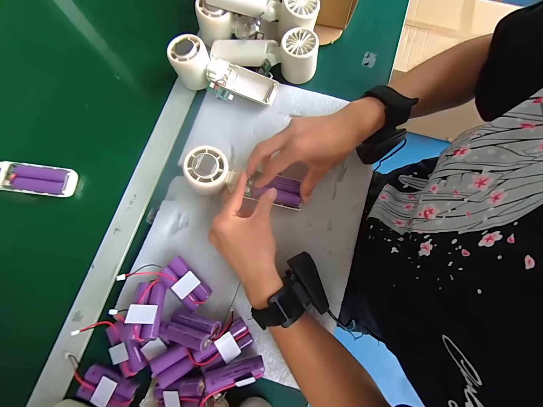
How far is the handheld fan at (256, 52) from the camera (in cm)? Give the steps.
Endpoints: (213, 42), (314, 73)
Actual span ≈ 16.5 cm
Apparent span = √((314 − 213)² + (73 − 42)²) = 106 px
Focal length ≈ 240 px
Distance from the camera = focal length × actual span / apparent span = 240 × 16.5 / 106 = 37.4 cm
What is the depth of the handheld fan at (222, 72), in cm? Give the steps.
Endpoints: (167, 47), (270, 106)
Actual span ≈ 18.1 cm
Apparent span = √((270 − 167)² + (106 − 47)²) = 119 px
Distance from the camera = focal length × actual span / apparent span = 240 × 18.1 / 119 = 36.5 cm
